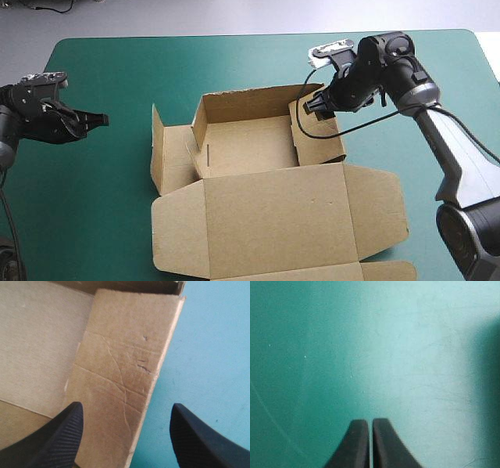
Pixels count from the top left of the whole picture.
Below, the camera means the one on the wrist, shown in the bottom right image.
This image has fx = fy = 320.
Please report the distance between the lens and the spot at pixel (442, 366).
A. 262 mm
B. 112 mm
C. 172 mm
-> A
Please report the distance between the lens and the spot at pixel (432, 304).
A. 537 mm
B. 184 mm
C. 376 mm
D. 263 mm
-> D
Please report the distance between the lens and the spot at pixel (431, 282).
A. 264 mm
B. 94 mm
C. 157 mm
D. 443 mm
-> A
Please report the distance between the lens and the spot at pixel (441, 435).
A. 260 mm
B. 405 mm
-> A
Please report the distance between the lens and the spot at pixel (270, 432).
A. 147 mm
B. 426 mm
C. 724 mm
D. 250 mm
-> D
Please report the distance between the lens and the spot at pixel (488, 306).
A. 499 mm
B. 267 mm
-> B
